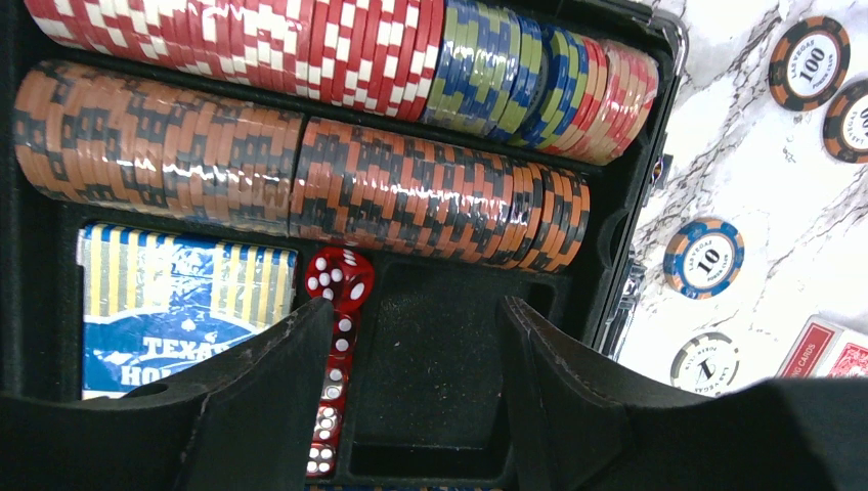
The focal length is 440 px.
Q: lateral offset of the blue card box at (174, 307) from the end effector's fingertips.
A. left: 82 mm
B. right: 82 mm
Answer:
A
